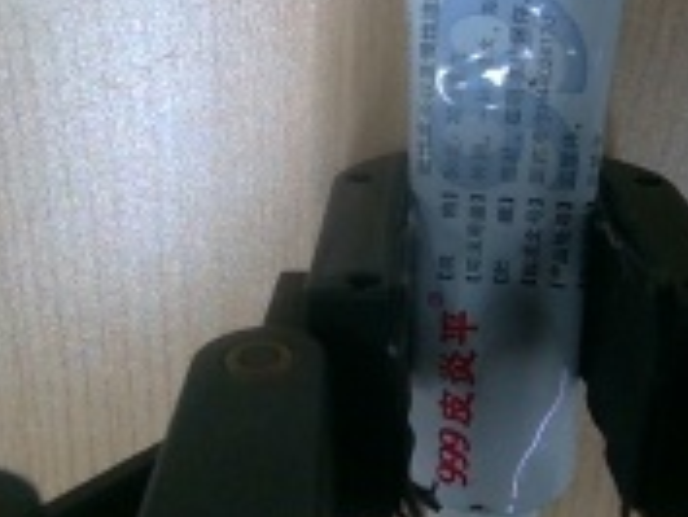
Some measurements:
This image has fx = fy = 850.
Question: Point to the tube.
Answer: x=534, y=114

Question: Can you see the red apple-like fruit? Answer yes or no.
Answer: no

